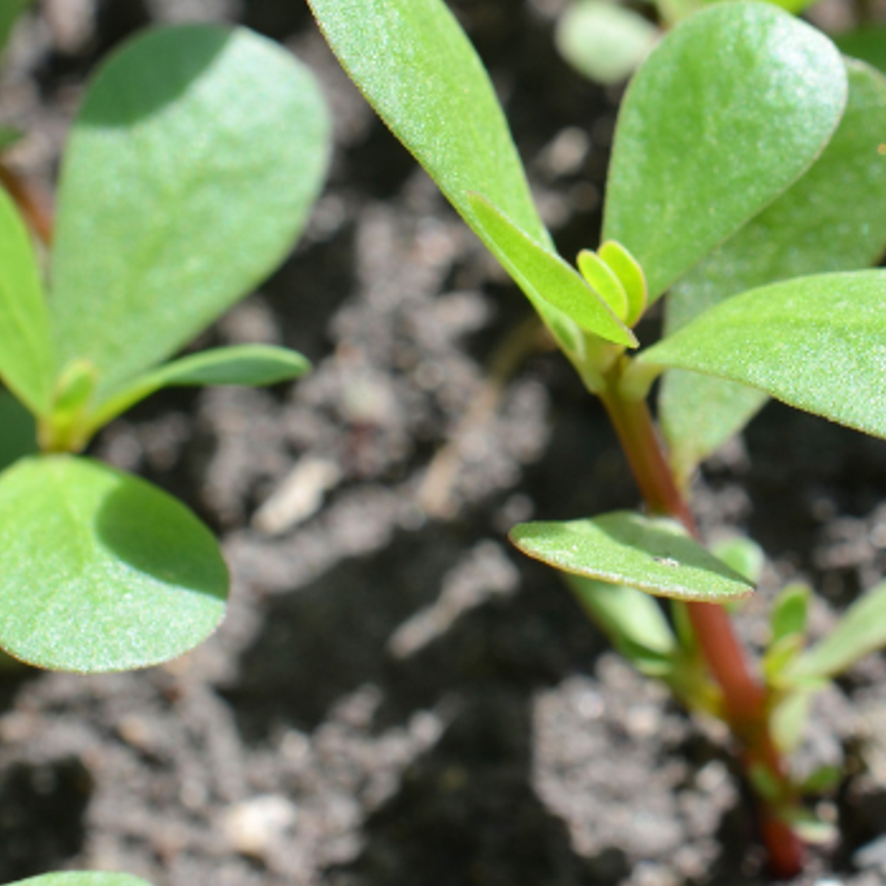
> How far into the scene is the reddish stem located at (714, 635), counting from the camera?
That's 0.127 m.
